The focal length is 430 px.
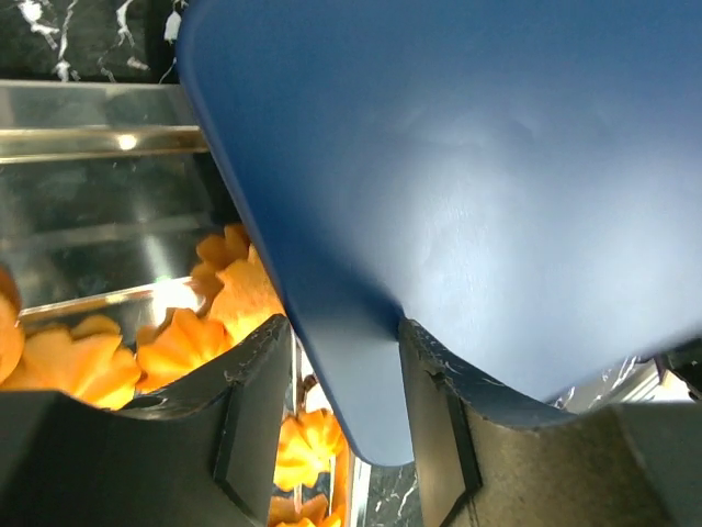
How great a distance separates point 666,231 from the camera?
0.556ft

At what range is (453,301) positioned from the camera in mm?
152

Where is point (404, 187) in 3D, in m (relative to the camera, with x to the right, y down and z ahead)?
(0.016, -0.025, 0.133)

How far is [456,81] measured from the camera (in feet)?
0.416

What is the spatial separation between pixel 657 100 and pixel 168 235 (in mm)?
175

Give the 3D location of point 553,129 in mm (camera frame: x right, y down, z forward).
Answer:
(66, -46, 140)

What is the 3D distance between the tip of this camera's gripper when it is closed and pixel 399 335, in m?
0.020

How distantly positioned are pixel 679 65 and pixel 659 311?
10.0cm

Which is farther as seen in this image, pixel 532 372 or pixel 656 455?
pixel 532 372

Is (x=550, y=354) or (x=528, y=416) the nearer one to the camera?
(x=528, y=416)

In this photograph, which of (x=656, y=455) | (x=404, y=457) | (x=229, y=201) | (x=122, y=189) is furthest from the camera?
(x=404, y=457)

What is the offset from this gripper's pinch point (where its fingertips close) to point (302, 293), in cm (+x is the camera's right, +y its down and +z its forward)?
(-1.4, -1.1, -1.2)

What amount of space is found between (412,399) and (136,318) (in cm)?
9.8

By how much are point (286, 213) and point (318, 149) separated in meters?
0.021

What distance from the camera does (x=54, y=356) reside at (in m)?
0.130

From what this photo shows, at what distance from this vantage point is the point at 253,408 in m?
0.092

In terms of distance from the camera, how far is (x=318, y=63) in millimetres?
115

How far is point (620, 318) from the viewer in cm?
18.0

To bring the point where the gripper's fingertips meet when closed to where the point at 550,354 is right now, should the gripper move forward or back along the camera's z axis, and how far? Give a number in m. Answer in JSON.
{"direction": "forward", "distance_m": 0.026}

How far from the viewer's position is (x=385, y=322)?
0.148 metres

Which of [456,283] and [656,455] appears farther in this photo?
[456,283]

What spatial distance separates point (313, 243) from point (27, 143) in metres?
0.080

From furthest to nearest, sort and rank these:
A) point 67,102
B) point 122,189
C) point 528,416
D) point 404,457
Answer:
1. point 404,457
2. point 122,189
3. point 67,102
4. point 528,416

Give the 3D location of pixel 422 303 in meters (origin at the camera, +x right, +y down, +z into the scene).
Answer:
(0.024, 0.013, 0.149)

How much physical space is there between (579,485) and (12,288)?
145 millimetres

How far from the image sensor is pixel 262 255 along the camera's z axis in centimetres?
13.1

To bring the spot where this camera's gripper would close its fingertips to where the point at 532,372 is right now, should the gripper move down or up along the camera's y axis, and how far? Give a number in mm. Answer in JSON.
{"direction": "down", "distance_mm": 24}
